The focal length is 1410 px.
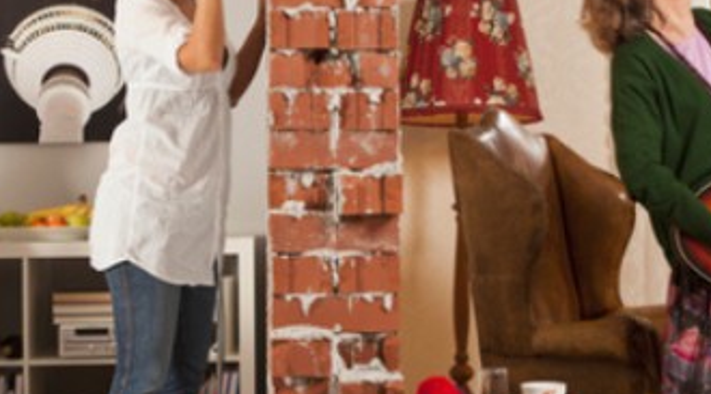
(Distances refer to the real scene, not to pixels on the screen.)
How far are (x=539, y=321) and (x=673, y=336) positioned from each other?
16.6 inches

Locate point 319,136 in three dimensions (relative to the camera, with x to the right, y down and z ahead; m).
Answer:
(-0.05, -0.09, 2.10)

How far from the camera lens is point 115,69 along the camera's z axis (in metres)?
4.66

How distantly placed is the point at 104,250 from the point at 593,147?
6.74 ft

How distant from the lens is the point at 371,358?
6.89ft

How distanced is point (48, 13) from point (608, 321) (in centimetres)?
233

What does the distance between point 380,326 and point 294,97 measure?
1.19ft

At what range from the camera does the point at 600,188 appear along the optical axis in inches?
143

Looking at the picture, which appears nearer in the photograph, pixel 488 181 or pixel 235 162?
pixel 488 181

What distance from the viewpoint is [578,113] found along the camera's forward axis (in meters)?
4.59

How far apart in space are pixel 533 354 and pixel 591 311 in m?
0.40

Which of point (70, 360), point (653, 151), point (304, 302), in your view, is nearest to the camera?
point (304, 302)

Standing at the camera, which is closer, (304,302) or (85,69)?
(304,302)

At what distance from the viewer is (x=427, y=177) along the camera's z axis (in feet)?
15.0

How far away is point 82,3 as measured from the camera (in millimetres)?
4635

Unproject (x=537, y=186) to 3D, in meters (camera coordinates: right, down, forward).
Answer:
(0.42, -0.02, 3.27)

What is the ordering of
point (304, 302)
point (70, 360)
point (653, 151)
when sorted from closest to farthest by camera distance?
point (304, 302), point (653, 151), point (70, 360)

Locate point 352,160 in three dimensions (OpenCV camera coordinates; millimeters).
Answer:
(-5, -55, 2101)

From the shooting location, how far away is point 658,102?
9.57 feet

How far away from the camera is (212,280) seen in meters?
3.12

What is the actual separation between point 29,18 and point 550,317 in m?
2.20

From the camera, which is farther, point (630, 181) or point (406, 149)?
point (406, 149)

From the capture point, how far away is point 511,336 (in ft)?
10.7
